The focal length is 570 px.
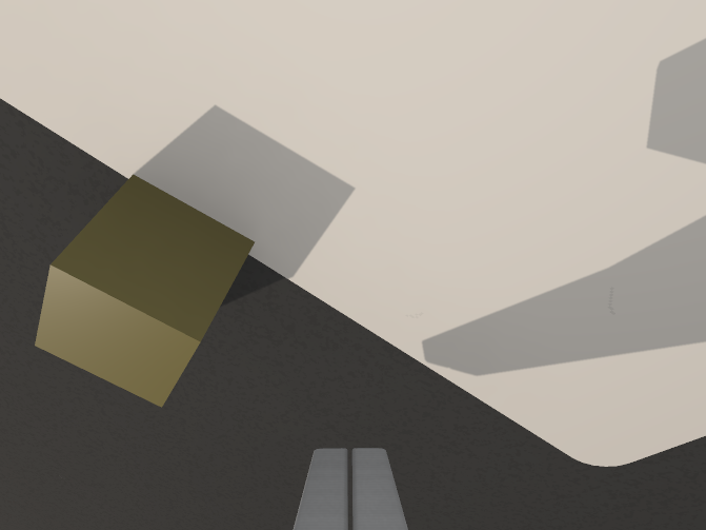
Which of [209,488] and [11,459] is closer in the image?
[209,488]

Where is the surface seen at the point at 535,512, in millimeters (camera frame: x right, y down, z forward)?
(49, 67, 155)

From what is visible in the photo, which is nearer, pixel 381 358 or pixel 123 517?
pixel 381 358

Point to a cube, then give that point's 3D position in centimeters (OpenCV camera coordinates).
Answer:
(139,289), at (-3.4, 0.4, 9.1)

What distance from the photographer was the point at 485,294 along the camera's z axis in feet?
0.346

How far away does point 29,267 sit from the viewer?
5.22 inches

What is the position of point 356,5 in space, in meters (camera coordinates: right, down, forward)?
(0.000, -0.035, 0.076)

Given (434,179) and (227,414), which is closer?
(434,179)

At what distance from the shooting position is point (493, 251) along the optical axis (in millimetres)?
98

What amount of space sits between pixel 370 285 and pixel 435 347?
20 mm

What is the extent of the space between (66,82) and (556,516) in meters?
0.153

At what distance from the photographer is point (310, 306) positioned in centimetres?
12.0

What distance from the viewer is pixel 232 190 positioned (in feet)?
0.336

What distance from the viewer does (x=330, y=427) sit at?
0.490ft

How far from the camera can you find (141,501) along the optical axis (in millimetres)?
214

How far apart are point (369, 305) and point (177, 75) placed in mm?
55

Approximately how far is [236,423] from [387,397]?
0.049 meters

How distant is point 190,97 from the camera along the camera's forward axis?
0.091 m
